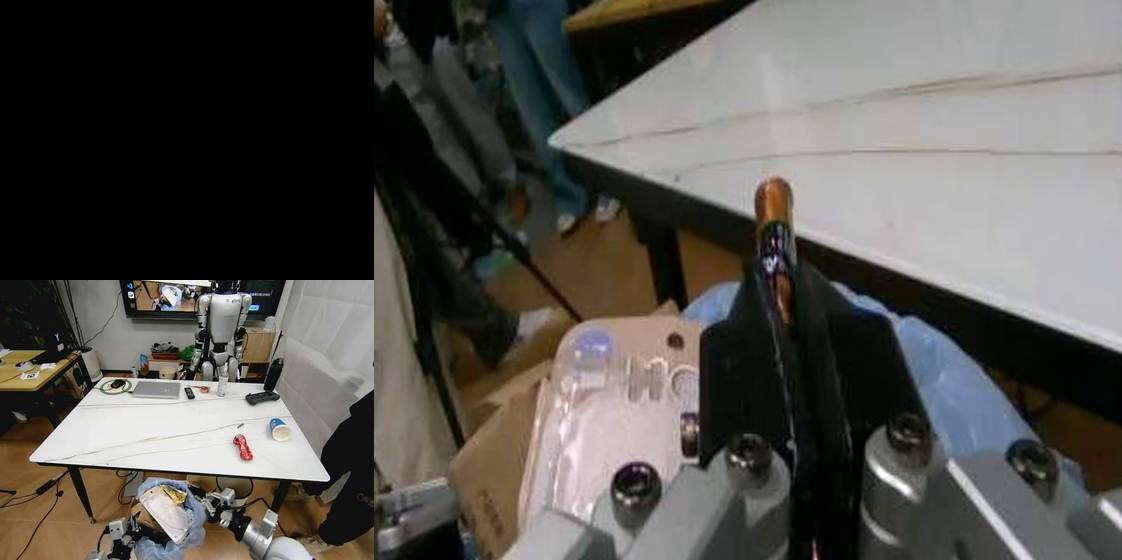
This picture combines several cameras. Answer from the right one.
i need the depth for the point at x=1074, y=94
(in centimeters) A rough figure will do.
approx. 36 centimeters
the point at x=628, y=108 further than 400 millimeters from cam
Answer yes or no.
yes
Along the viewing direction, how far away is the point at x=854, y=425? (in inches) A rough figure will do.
approx. 4 inches
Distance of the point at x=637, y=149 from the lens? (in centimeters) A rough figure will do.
approx. 59 centimeters
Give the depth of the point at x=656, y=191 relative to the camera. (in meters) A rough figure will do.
approx. 0.51 meters
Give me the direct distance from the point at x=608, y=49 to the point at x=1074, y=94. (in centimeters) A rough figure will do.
approx. 201 centimeters
